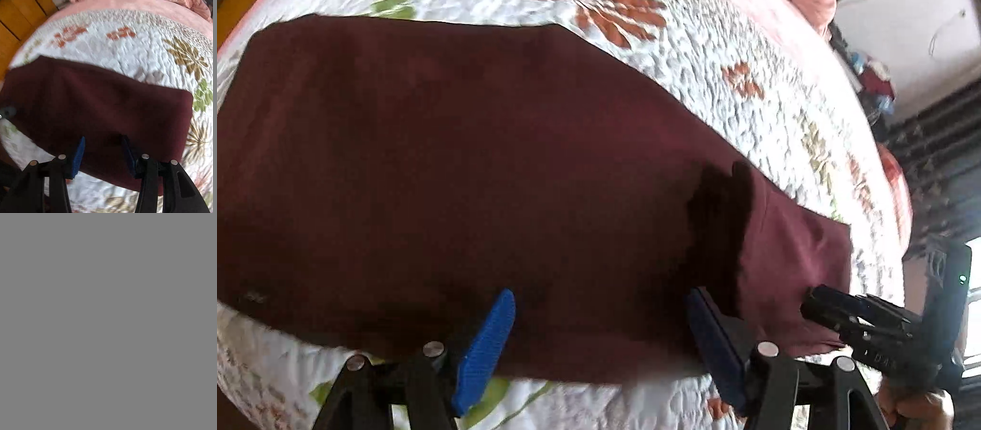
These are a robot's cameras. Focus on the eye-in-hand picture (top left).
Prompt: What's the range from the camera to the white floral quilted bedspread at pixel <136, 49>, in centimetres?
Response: 19.5 centimetres.

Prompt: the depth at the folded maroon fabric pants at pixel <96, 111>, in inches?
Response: 5.3 inches.

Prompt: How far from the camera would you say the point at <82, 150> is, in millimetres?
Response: 96 millimetres.

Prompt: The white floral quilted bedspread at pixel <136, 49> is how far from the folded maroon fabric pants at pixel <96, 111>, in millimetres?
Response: 170 millimetres.

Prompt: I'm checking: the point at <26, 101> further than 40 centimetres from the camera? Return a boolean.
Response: False

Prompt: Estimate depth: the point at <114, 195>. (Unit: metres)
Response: 0.117 metres.

